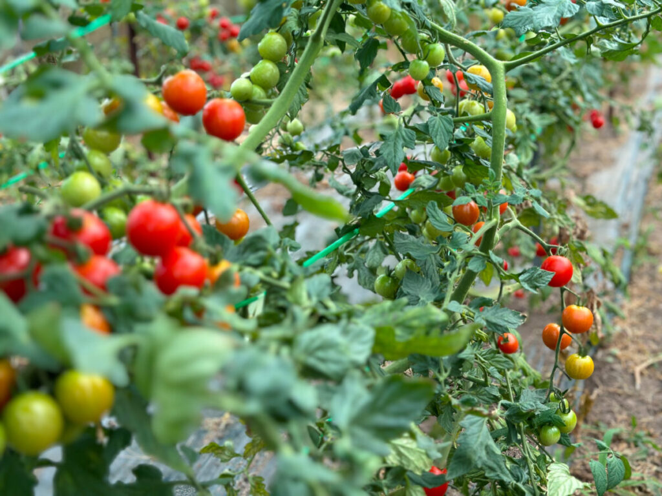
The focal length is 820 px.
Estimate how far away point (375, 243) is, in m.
0.682
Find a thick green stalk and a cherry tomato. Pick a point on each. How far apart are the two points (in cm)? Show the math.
Thick green stalk: at (494, 165), depth ≈ 62.3 cm
Cherry tomato: at (83, 230), depth ≈ 39.7 cm
Difference in the image plane ≈ 25.1 cm
Depth difference = 62.3 - 39.7 = 22.6 cm
Total distance = √(difference in the image plane² + depth difference²) = √(25.1² + 22.6²) = 33.8 cm
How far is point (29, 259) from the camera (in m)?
0.388
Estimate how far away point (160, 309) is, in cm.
39.6
